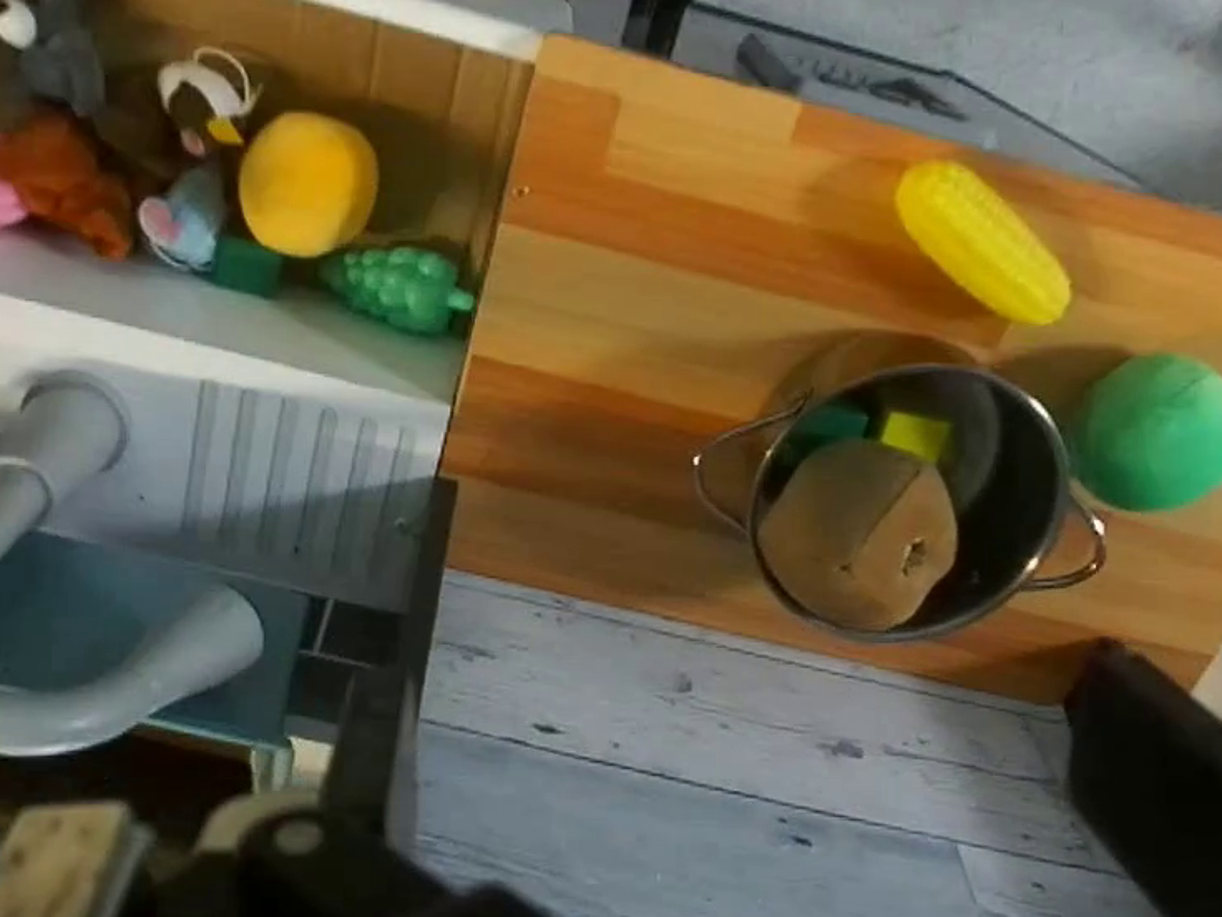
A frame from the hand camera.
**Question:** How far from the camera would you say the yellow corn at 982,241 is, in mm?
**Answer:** Approx. 477 mm.

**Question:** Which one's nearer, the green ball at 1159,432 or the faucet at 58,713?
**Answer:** The faucet.

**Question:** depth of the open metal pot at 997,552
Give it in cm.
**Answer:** Approx. 53.4 cm.

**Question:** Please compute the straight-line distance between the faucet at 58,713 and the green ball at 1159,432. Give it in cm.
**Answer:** Approx. 43.3 cm.

